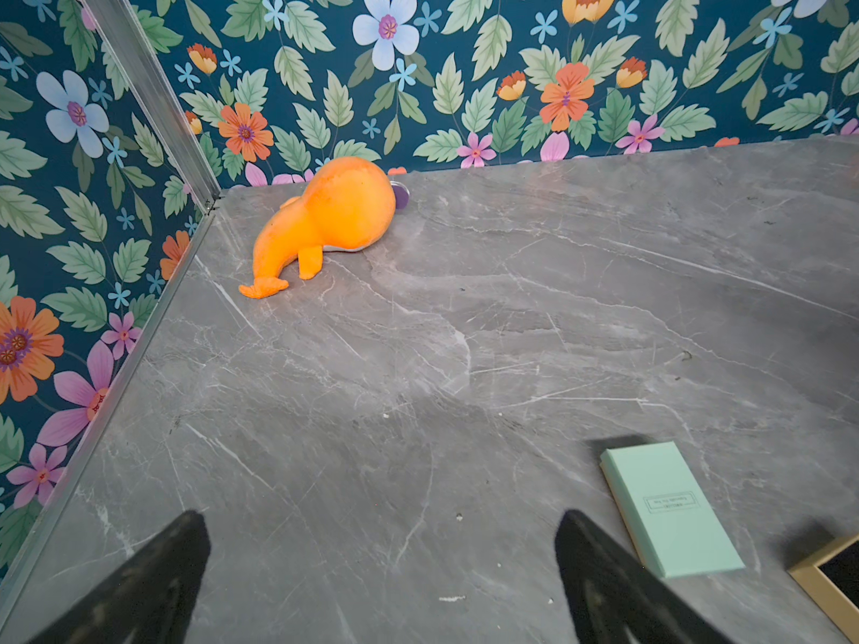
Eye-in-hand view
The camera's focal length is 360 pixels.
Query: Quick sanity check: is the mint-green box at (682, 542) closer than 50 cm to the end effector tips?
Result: Yes.
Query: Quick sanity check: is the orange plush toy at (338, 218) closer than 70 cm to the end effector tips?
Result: Yes.
